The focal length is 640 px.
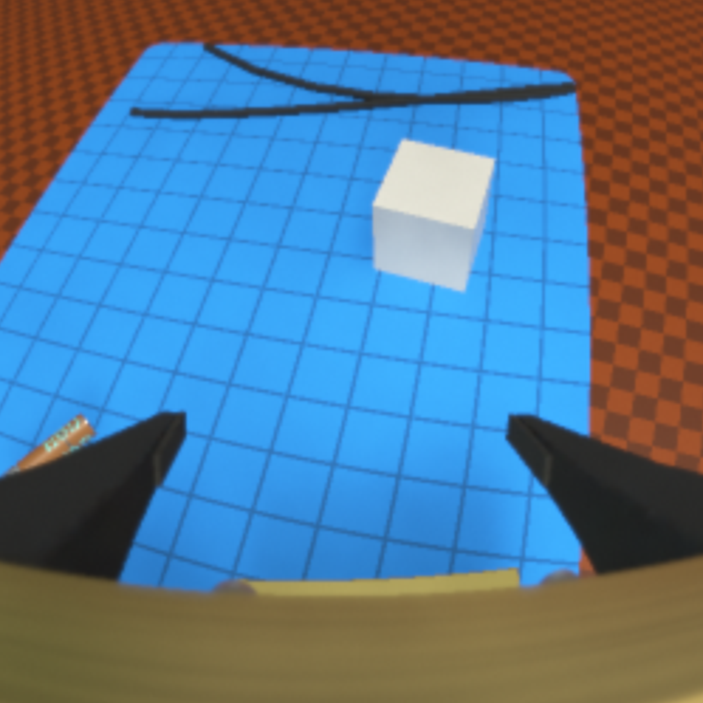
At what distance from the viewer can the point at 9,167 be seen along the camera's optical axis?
1.035ft

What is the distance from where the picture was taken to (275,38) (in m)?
0.365

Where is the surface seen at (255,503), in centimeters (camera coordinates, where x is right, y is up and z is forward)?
(-3.3, -5.4, 21.8)

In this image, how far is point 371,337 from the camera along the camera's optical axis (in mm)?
251

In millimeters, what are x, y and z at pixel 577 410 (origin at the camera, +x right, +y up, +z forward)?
(84, -24, 230)

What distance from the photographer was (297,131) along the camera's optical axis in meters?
0.315

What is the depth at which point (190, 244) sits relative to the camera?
0.915 ft

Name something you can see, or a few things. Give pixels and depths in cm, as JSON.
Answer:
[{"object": "block", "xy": [430, 213], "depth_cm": 23.0}, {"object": "battery", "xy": [57, 444], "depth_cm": 21.9}]

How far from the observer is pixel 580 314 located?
0.822ft

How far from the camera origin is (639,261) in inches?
10.38

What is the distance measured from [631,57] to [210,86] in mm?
263

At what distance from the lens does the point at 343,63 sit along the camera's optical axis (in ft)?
1.130
